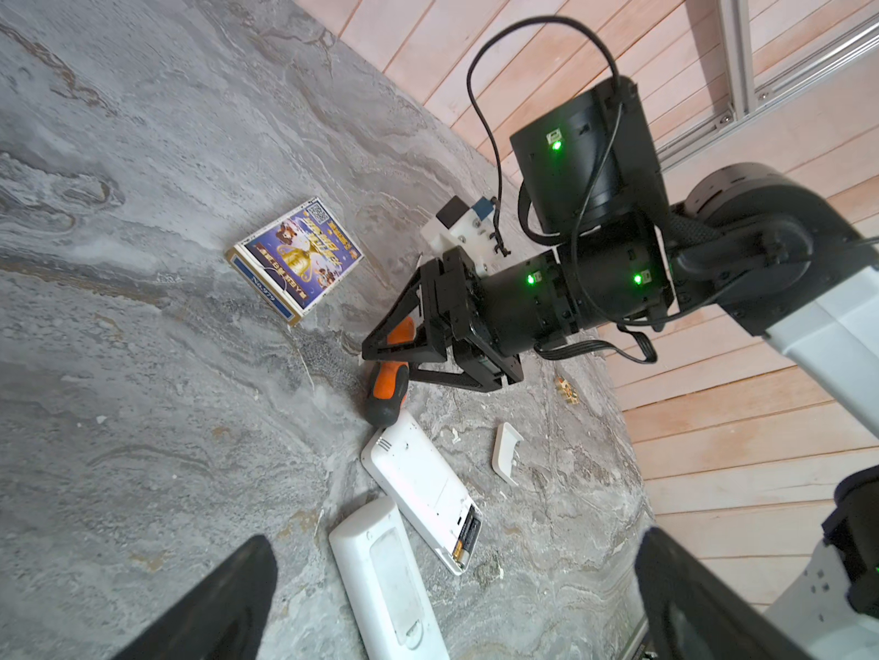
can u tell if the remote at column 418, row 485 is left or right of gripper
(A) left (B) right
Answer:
A
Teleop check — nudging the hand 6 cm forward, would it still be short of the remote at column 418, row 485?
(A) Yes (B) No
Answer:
A
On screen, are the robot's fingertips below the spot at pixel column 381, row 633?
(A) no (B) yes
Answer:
A
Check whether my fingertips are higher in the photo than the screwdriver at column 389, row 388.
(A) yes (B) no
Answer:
B
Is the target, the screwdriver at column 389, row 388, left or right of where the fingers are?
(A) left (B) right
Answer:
A
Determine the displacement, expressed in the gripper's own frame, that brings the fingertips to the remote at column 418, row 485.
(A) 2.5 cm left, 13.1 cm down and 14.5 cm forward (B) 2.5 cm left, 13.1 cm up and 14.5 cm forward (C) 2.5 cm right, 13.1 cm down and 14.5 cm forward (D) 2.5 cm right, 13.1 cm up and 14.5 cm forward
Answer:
A
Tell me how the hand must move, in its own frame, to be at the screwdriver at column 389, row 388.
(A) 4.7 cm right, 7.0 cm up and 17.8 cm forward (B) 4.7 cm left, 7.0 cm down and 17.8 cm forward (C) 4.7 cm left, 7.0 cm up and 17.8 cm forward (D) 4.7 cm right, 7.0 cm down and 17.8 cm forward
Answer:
B
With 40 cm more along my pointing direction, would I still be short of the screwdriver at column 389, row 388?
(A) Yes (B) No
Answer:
B
